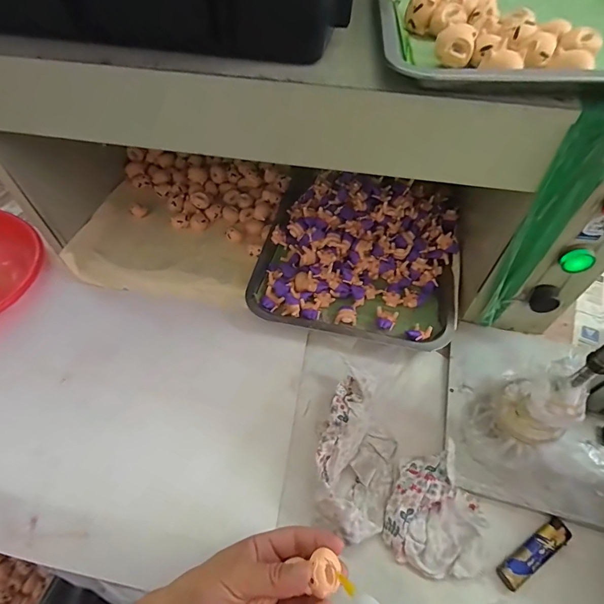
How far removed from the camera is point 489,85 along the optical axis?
0.271 metres

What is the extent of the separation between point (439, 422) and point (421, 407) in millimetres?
24

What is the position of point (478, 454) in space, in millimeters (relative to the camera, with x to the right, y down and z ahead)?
(182, 157, 384)

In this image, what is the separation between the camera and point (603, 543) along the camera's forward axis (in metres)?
0.345

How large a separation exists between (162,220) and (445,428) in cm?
49.3

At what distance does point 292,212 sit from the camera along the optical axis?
0.573 meters

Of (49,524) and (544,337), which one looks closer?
(49,524)

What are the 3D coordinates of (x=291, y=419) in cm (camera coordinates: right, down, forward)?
(-1.2, 13.2, 41.7)

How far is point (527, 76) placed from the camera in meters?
0.265

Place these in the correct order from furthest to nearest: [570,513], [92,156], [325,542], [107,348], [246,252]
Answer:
[92,156] → [246,252] → [107,348] → [570,513] → [325,542]

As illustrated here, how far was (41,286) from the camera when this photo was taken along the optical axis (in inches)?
20.20

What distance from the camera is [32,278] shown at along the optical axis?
504 millimetres

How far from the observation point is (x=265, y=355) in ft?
1.512

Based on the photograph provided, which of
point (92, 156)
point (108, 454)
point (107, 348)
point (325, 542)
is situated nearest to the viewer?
point (325, 542)

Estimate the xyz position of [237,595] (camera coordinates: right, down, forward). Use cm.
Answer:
(-4.7, 21.4, 27.1)

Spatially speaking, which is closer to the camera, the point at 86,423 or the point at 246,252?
the point at 86,423

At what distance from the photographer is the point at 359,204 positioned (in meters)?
0.508

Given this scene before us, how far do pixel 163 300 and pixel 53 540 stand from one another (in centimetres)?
27.8

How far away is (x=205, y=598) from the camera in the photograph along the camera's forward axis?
0.269 meters

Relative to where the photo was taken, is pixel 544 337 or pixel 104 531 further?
pixel 544 337

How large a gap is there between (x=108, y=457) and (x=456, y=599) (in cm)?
36.2

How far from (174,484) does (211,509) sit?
49 mm

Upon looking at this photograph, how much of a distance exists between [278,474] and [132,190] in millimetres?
488
